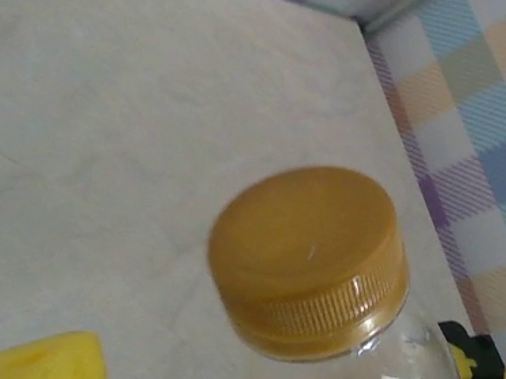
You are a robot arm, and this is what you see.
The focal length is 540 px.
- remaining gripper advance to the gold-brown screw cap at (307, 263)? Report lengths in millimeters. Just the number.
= 12
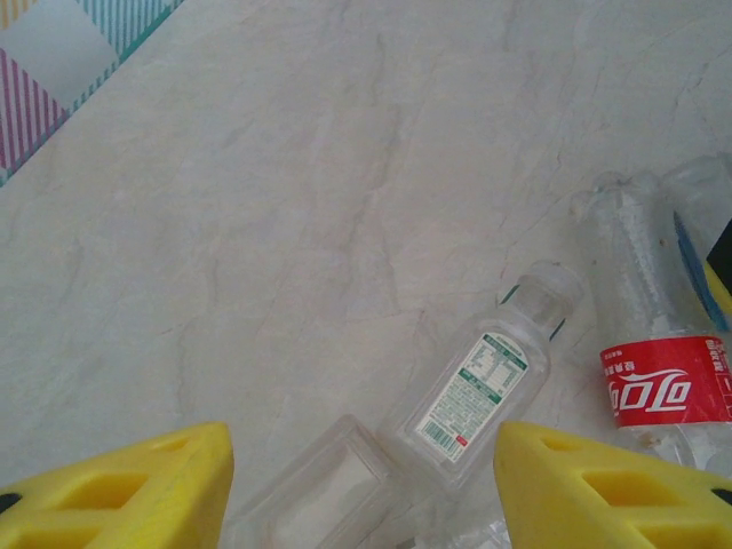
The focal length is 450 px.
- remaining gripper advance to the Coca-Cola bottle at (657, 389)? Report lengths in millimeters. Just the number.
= 123
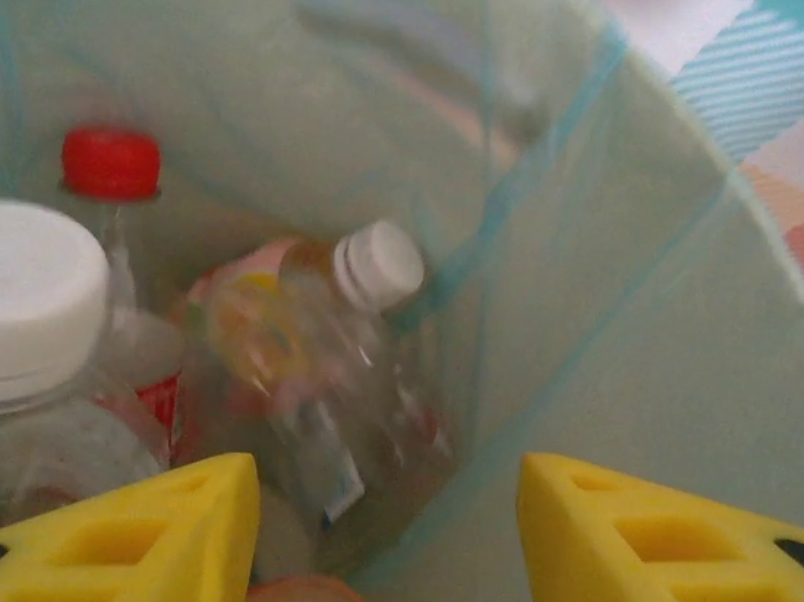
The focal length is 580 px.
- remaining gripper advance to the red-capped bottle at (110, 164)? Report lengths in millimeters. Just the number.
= 113
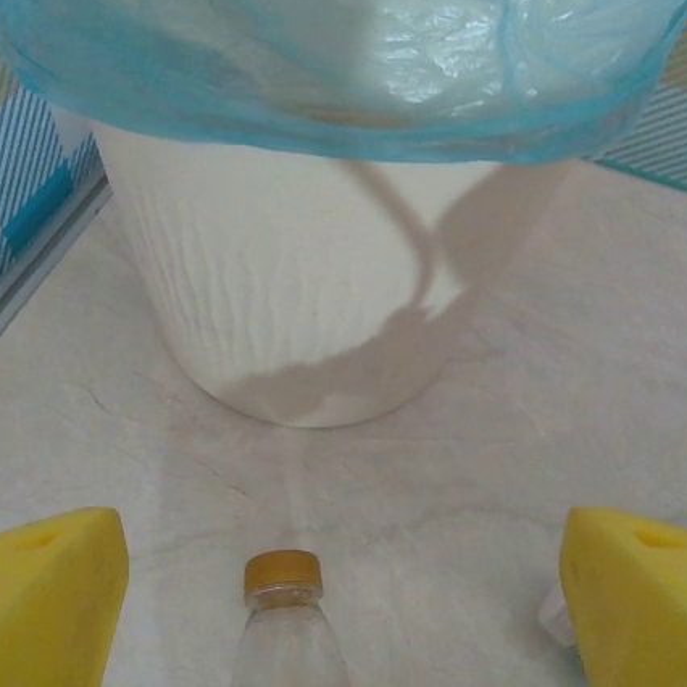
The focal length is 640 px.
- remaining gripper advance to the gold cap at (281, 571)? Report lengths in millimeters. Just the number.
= 156
